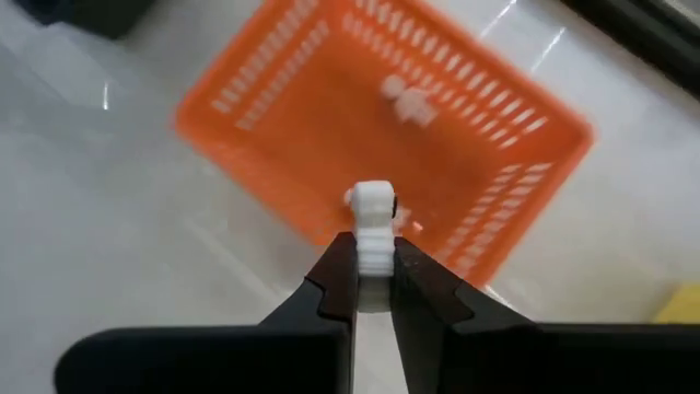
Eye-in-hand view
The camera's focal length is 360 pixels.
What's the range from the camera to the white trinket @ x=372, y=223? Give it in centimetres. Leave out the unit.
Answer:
11.3
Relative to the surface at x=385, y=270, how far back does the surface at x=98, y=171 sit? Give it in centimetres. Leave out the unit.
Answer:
12.4
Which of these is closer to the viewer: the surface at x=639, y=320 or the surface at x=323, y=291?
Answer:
surface at x=323, y=291
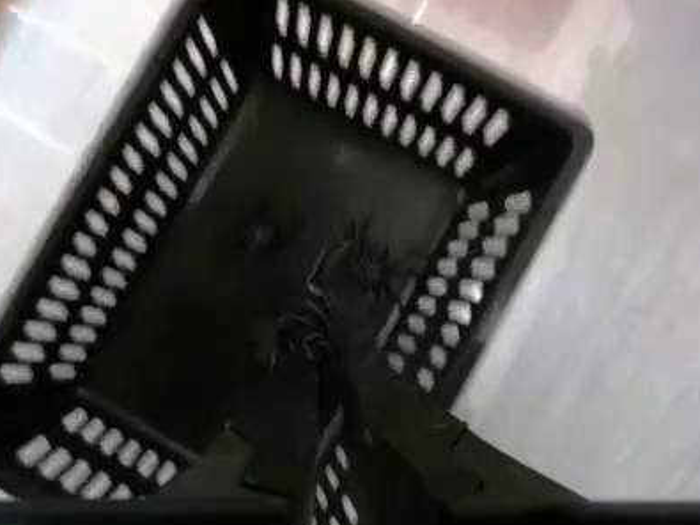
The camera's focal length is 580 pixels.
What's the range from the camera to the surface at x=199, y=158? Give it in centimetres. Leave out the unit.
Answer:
18.9
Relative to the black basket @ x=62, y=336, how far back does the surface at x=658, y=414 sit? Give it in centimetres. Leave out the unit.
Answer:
4.4
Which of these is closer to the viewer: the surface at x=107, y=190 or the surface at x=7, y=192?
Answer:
surface at x=107, y=190
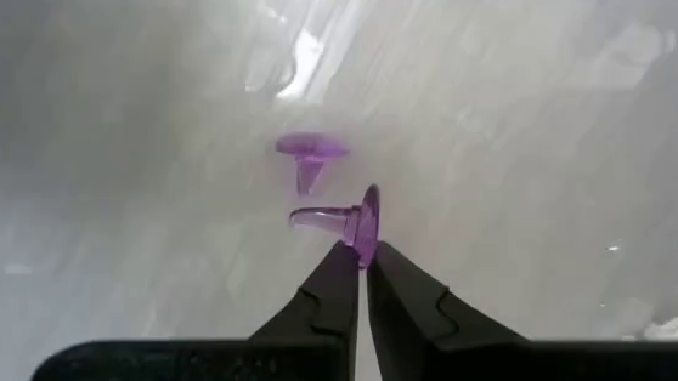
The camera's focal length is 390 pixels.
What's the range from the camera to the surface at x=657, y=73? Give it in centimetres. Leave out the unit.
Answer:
18.1
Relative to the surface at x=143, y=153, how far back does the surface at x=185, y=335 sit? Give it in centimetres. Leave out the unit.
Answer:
2.0
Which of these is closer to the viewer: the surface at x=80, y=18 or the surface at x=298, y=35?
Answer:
surface at x=80, y=18
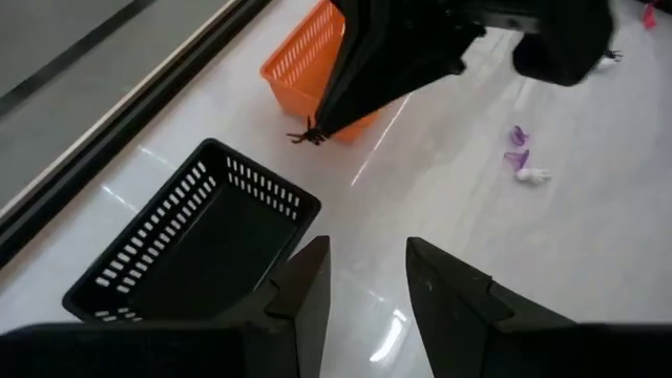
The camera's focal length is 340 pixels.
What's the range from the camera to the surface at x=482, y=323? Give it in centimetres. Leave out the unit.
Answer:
6.1
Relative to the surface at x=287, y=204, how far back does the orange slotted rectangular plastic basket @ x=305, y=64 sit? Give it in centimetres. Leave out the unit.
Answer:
8.0
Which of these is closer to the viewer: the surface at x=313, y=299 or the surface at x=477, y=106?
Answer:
surface at x=313, y=299
